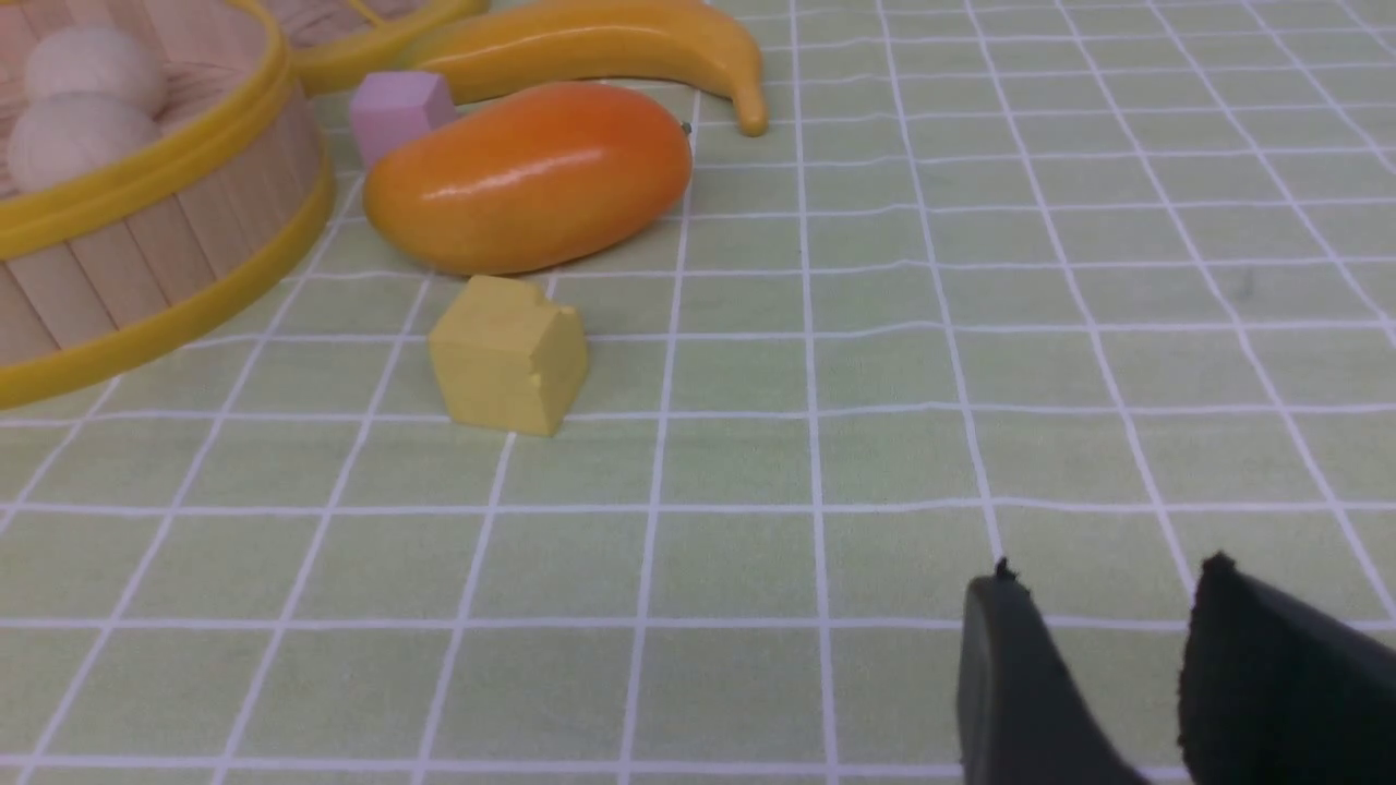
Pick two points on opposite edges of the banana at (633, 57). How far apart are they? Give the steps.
Real span ≈ 17.1 cm
Endpoints: (424, 34), (761, 72)
Span in pixels = √((761 - 424)² + (72 - 34)²) = 339 px
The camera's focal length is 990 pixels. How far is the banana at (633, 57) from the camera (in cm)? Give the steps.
Distance from the camera = focal length × real span / span in pixels = 990 × 17.1 / 339 = 49.9 cm
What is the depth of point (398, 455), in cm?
31.5
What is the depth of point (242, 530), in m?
0.296
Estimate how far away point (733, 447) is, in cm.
30.9
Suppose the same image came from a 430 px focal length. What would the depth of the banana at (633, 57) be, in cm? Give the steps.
Distance from the camera = focal length × real span / span in pixels = 430 × 17.1 / 339 = 21.7 cm
